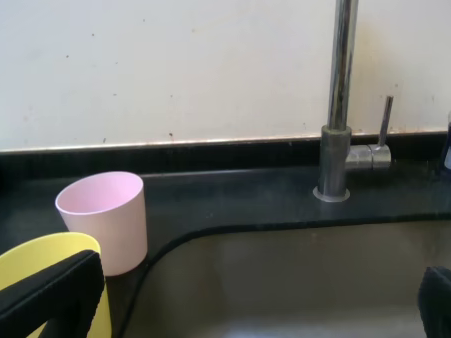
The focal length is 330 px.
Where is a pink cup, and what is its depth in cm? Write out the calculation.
Pixel: (100, 202)
Edges: (89, 176), (138, 264)
Size in the image = sqrt((138 - 89)^2 + (264 - 176)^2) = 101 px
Physical size ≈ 10.2 cm
Distance = focal length * physical size / size in the image = 330 * 10.2 / 101 = 33.3 cm
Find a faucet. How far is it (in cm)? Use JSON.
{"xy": [343, 158], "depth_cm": 40.1}
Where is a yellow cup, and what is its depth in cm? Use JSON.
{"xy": [38, 253], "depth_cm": 24.7}
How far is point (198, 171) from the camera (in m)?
0.500
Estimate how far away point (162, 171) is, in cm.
49.6
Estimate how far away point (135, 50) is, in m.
0.438
